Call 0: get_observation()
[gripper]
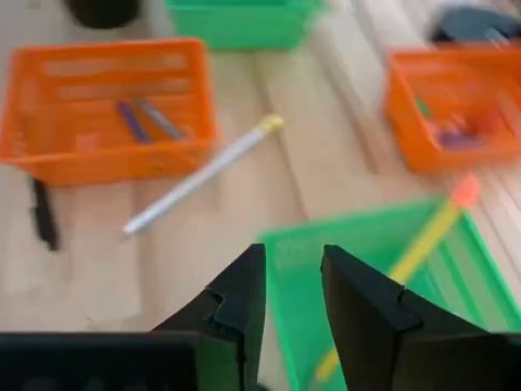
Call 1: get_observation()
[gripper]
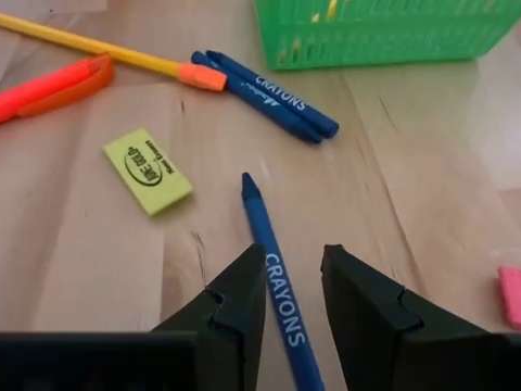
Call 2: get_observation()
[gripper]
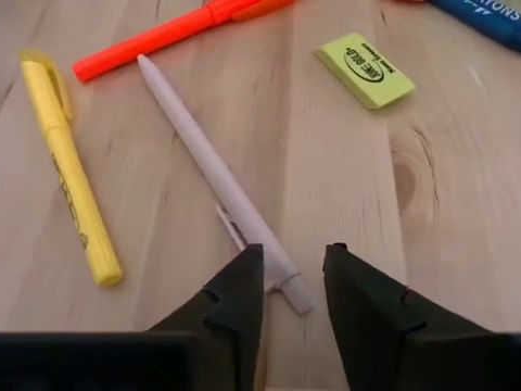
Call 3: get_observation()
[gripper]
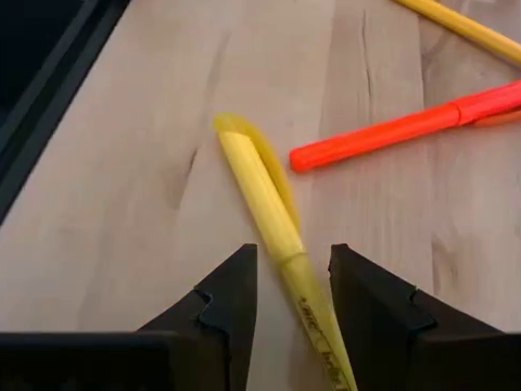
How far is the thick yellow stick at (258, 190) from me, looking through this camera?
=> 4.7 inches
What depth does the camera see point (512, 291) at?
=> 4.7 inches
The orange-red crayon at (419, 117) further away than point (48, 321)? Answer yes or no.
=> yes
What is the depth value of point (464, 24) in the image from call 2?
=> 6.7 inches
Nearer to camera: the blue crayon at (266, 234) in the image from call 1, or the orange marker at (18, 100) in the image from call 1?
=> the blue crayon
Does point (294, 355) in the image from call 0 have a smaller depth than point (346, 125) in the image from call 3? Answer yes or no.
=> no
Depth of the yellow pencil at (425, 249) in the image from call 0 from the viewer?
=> 9.2 inches
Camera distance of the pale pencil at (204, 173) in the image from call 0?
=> 12.0 inches
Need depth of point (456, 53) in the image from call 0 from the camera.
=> 13.0 inches
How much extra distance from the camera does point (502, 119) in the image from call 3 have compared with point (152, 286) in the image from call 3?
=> 1.6 inches
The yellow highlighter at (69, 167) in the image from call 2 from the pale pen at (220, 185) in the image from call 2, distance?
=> 2.5 inches
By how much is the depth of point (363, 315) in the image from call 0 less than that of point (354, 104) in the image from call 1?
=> 4.1 inches
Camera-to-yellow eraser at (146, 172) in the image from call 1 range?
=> 5.7 inches
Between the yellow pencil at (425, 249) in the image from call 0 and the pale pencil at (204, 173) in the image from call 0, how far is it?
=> 7.2 inches
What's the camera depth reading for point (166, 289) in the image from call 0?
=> 10.2 inches
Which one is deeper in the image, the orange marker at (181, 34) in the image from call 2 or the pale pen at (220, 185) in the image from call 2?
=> the orange marker
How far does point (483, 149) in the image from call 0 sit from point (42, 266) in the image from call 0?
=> 14.1 inches
